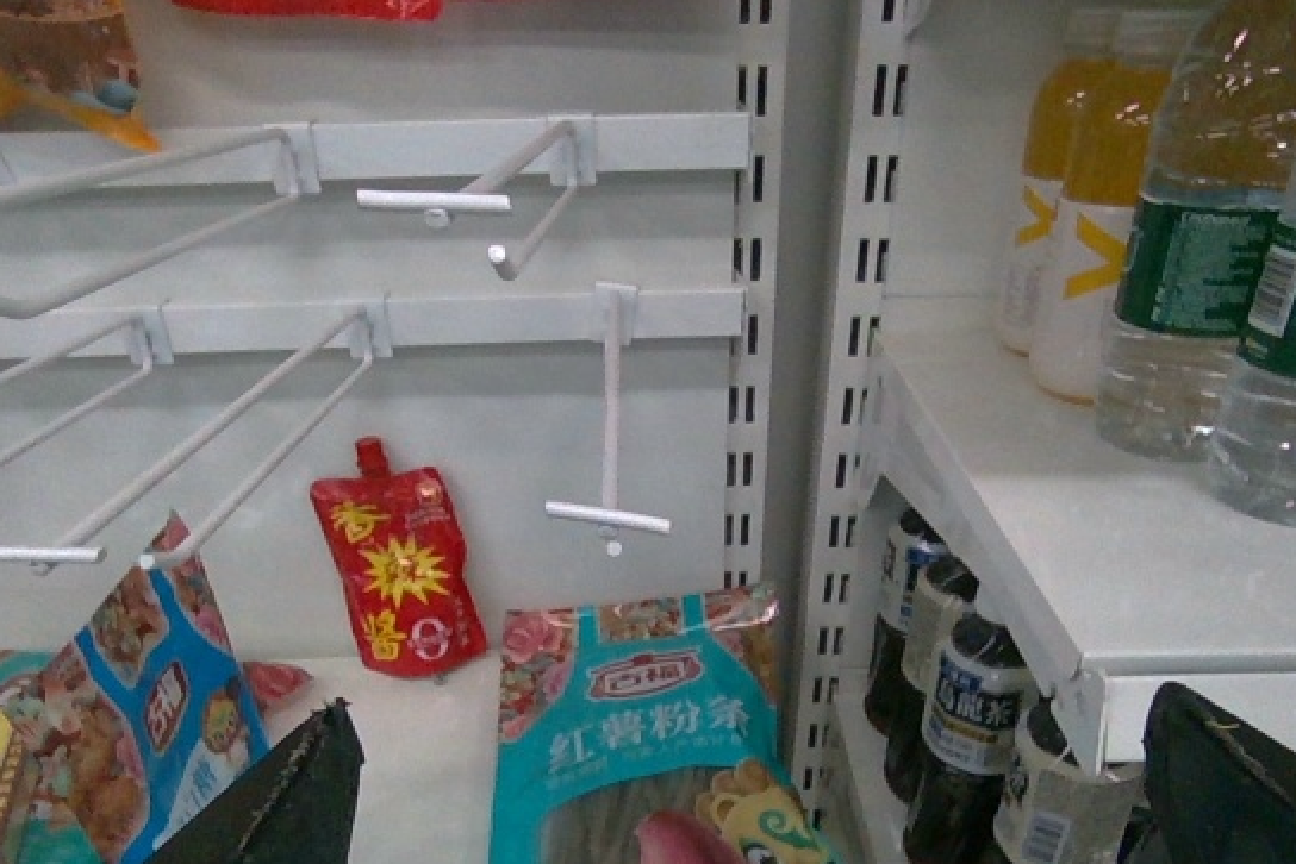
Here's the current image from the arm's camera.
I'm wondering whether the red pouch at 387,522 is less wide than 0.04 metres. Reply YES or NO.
NO
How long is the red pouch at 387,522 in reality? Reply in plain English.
About 0.175 metres.
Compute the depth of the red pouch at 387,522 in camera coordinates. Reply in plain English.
Approximately 0.649 metres.
